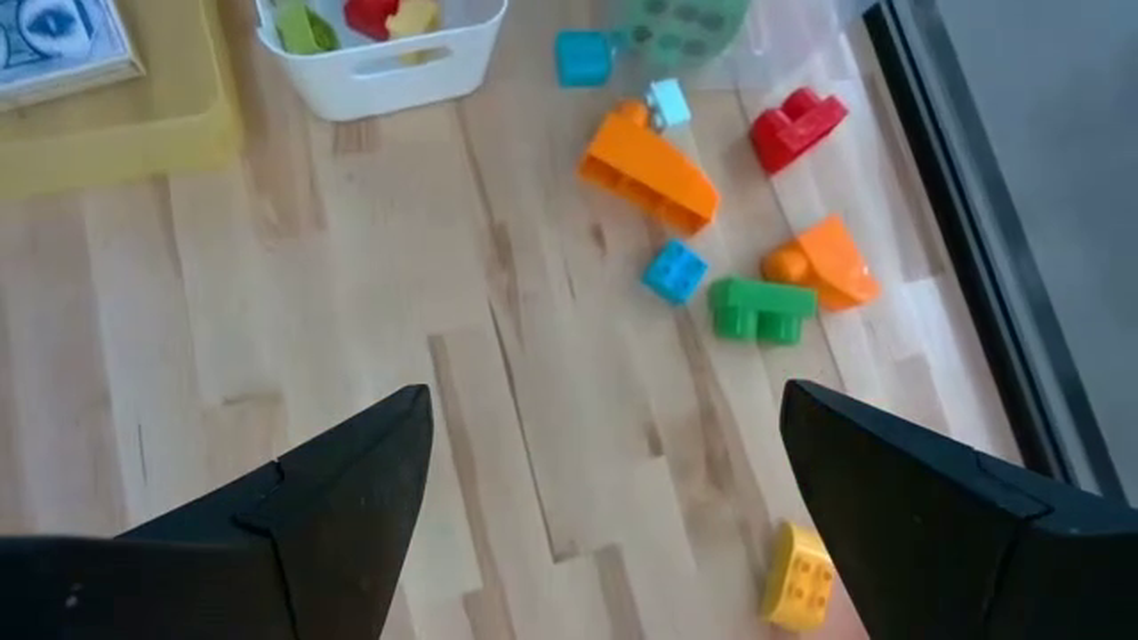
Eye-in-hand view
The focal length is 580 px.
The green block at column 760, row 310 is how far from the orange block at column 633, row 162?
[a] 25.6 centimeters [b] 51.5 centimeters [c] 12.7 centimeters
c

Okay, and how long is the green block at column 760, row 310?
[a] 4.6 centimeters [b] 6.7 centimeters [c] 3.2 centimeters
b

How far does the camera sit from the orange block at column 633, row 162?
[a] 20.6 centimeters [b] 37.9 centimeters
b

